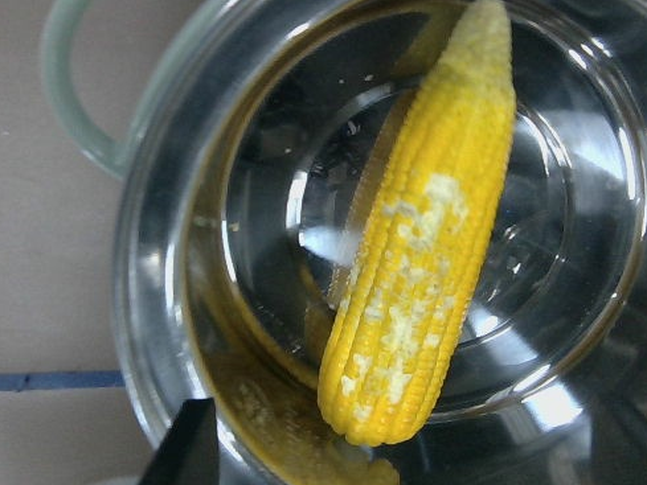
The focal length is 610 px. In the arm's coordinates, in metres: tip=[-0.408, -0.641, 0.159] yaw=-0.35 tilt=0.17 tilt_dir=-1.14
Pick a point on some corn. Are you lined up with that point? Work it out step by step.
Corn: at (402, 308)
Going straight down, the gripper lands at: (360, 298)
Gap right in the image: about 0.016 m
Gap up in the image: about -0.003 m
Image right, in the arm's axes = (cos(yaw), sin(yaw)) = (cos(-0.35), sin(-0.35)) = (0.939, -0.343)
Image up, in the arm's axes = (-sin(yaw), cos(yaw)) = (0.343, 0.939)
Move = gap right * image right + gap up * image up = 0.016 * (0.939, -0.343) + (-0.003) * (0.343, 0.939) = (0.014, -0.008) m
Goal = tip + move = (-0.408, -0.641) + (0.014, -0.008) = (-0.394, -0.649) m
Distance to move = sqrt(0.014^2 + (-0.008)^2) = 0.016 m
Lined up (within 0.02 m)? 0.016 < 0.02, so yes
